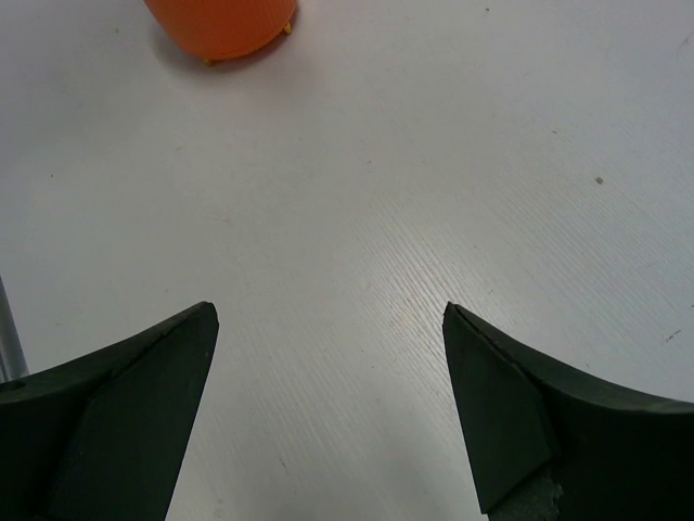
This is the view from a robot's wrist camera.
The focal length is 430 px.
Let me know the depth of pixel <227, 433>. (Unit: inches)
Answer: The camera is 12.4 in from pixel <227, 433>.
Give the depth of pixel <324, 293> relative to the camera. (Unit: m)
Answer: Roughly 0.340 m from the viewpoint.
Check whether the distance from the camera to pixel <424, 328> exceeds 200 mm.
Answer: Yep
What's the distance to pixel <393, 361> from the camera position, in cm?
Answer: The camera is 31.4 cm from pixel <393, 361>.
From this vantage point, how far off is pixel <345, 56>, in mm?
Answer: About 420 mm.
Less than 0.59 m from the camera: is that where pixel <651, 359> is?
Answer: Yep
